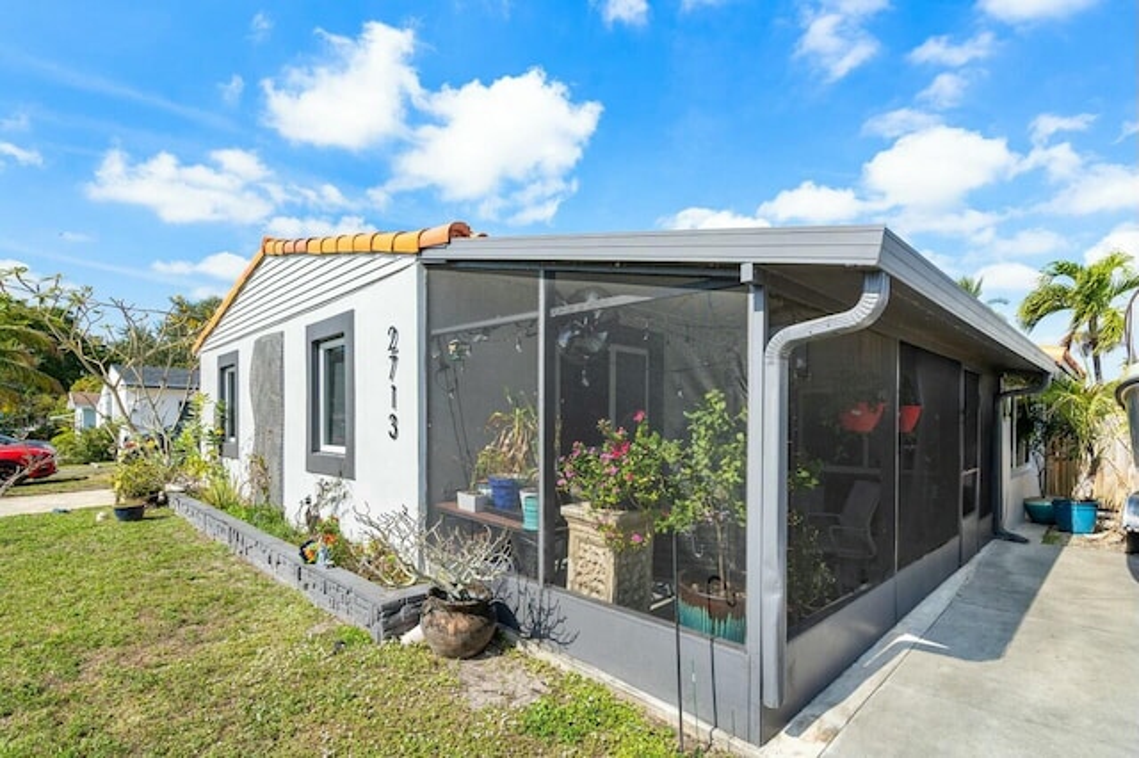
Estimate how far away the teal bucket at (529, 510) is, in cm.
418.4
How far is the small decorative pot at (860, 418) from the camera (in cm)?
407.8
